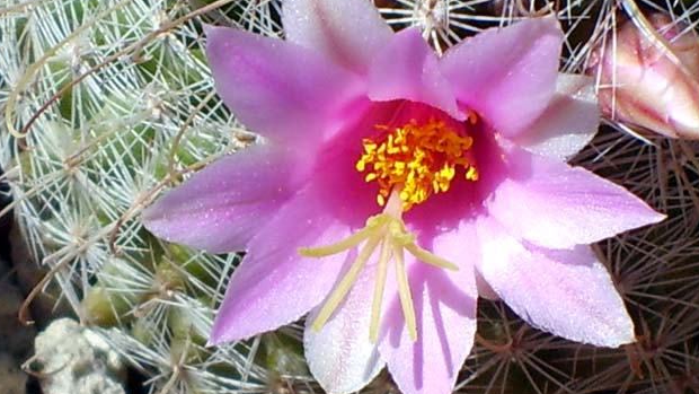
what is distance of the pink petal near (435, 326) to the camera
[a] 286 millimeters
[b] 159 millimeters

b

Estimate the true distance between the pink petal near (435, 326) and the spot at pixel (670, 5).
[a] 8 millimeters
[b] 16 millimeters
[c] 31 millimeters

c

What distance separates the pink cactus flower near (400, 190) from the unopened pink bud near (656, 79)?

20 millimeters

Estimate how far from the lens the unopened pink bud near (656, 79) is.
[a] 98 millimeters
[b] 160 millimeters
[c] 260 millimeters

b

